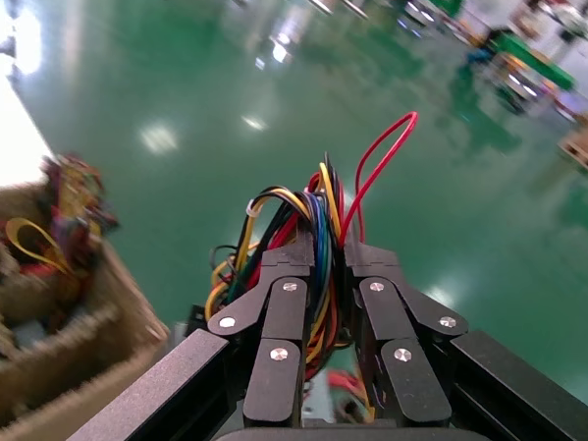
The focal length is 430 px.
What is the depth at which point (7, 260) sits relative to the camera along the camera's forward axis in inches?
17.18

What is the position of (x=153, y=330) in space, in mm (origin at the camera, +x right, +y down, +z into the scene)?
(-143, 112, 435)

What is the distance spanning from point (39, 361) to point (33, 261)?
4.48 inches

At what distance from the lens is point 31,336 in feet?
1.577

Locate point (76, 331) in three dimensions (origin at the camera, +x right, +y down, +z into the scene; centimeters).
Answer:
(-22.0, 11.2, 43.1)

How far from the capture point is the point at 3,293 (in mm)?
429

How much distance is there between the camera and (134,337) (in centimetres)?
45.5

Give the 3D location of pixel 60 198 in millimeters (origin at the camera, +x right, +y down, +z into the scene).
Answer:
(-269, -25, 494)

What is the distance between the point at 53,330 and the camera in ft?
1.613

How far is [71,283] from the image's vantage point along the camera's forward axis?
46.9 cm

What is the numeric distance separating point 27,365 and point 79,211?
173mm

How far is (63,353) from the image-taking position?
1.396 ft

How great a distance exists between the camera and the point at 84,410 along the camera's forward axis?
1.253 ft

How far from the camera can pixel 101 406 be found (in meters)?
0.398

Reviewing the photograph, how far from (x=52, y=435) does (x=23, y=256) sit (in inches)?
7.58
